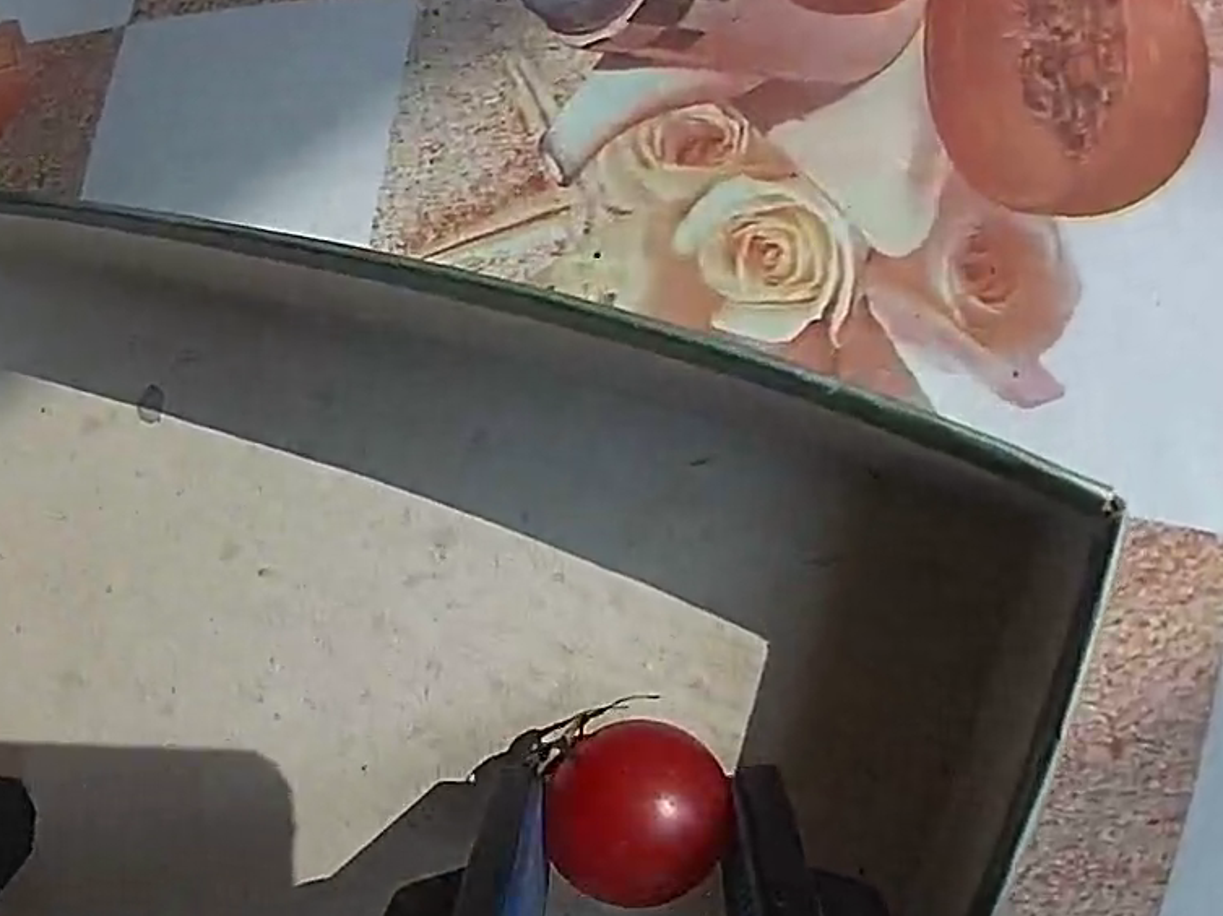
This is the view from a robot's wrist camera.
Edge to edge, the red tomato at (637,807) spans two centimetres.
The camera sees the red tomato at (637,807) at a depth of eleven centimetres.
